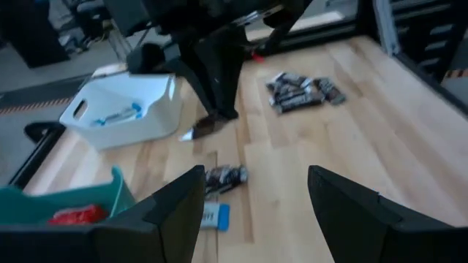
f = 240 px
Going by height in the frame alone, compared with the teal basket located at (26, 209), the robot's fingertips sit higher.
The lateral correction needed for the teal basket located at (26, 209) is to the left.
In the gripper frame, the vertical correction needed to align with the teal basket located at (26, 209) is 0.157 m down.
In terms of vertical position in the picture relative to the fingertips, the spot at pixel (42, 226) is further down.
